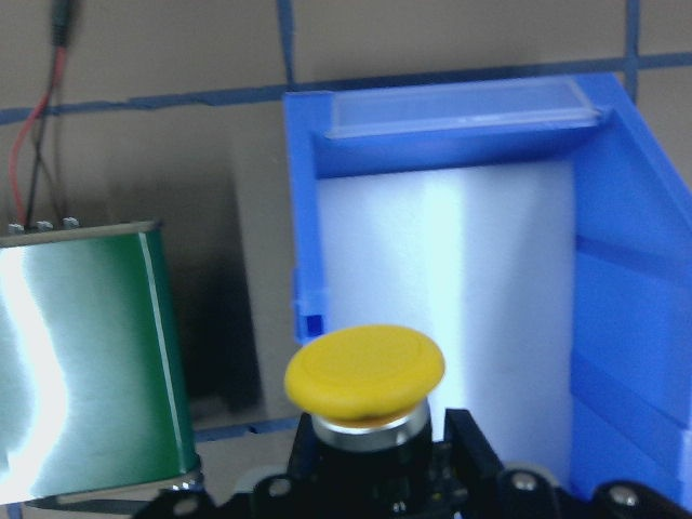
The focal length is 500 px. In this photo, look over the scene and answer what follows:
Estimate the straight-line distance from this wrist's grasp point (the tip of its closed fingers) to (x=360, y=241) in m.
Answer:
0.179

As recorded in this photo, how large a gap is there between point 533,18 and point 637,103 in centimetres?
9.9

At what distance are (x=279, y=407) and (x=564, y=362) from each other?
21.0 centimetres

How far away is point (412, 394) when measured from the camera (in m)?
0.128

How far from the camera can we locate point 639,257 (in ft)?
0.925

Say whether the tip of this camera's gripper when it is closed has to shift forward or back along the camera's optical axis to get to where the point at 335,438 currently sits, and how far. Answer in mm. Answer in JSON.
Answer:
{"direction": "back", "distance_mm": 34}

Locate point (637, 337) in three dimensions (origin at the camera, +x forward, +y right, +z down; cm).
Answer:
(29.0, 16.7, 4.5)

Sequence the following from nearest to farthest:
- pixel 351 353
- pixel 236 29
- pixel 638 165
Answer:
pixel 351 353, pixel 638 165, pixel 236 29

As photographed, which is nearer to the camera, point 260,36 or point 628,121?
point 628,121

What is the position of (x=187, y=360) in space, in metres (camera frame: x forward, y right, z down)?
(0.364, -0.116, 0.073)

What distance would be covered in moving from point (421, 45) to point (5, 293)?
29.2cm

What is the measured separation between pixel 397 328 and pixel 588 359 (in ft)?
0.785

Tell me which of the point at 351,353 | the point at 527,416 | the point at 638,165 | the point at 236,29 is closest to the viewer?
the point at 351,353

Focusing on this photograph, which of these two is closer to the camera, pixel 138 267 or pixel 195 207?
pixel 138 267

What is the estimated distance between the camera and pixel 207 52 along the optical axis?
0.324 meters

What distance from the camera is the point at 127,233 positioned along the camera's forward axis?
0.892 ft

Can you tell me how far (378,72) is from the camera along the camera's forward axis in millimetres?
338

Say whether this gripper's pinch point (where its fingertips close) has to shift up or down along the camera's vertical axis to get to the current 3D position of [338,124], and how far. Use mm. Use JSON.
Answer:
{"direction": "up", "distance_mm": 132}

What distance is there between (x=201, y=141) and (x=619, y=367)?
0.990 feet

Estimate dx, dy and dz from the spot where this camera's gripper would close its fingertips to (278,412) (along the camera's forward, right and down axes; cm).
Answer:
(22.0, -6.5, 5.8)

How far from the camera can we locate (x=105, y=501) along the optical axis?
1.026 ft

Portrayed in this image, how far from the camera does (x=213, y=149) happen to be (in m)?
0.336

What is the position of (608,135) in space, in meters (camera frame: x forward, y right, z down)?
(0.292, 0.151, -0.072)

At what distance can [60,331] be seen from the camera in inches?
11.00

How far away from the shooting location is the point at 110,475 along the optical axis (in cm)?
29.7

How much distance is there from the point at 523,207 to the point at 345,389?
0.808 feet

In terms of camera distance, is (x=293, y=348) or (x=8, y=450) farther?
(x=293, y=348)
